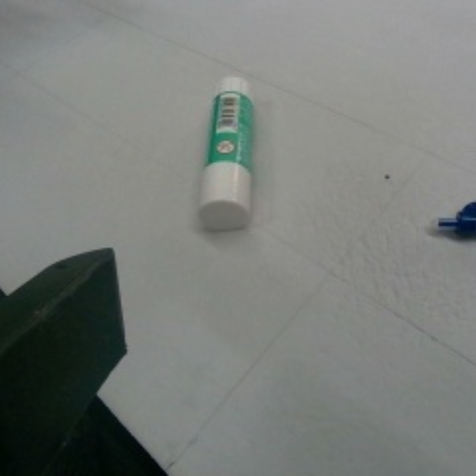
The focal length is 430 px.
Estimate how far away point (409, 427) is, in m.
0.166
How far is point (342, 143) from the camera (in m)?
0.251
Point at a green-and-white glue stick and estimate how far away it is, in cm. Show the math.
Position in the image: (227, 173)
Edges: (208, 153), (249, 154)
Apparent span = sqrt((249 - 208)^2 + (154 - 153)^2) = 41 px
True span ≈ 2.2 cm
Depth = focal length * true span / apparent span = 430 * 2.2 / 41 = 23.1 cm
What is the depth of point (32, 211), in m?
0.255
